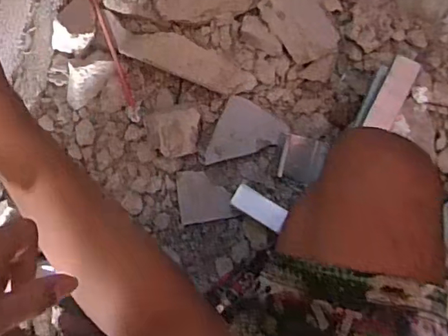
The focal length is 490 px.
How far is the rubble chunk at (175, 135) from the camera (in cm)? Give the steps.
Edges: (177, 107), (177, 158)
Actual size ≈ 7.7 cm
Apparent size = 158 - 107 = 51 px
Distance from the camera = focal length × actual size / apparent size = 490 × 7.7 / 51 = 74.0 cm
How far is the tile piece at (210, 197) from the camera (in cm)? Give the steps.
Edges: (177, 195), (231, 195)
Actual size ≈ 8.5 cm
Apparent size = 231 - 177 = 54 px
Distance from the camera = focal length × actual size / apparent size = 490 × 8.5 / 54 = 77.1 cm
